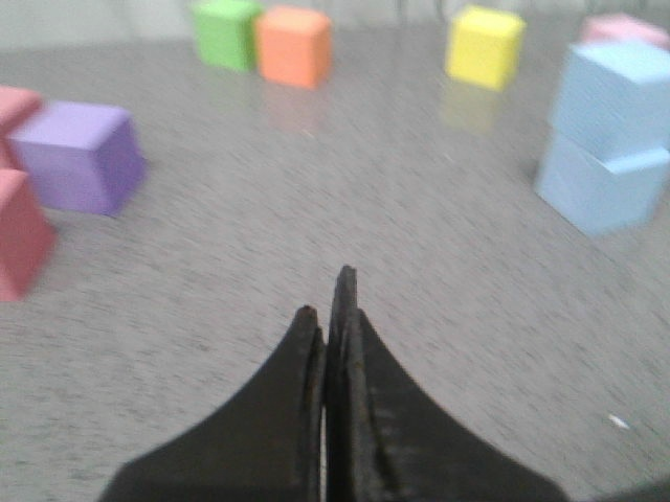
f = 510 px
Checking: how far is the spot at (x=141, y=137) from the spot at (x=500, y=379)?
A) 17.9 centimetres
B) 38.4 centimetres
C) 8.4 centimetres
B)
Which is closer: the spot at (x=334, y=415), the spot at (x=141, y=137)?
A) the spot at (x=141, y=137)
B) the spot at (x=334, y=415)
B)
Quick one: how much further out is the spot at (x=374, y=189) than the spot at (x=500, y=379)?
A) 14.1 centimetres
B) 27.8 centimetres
A)
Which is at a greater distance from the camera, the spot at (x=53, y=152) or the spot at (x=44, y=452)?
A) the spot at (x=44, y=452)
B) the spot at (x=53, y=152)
B)
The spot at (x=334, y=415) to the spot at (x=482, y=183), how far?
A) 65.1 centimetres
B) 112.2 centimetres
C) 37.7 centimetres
C)
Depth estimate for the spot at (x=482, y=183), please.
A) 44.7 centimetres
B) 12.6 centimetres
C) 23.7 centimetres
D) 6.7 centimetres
A)
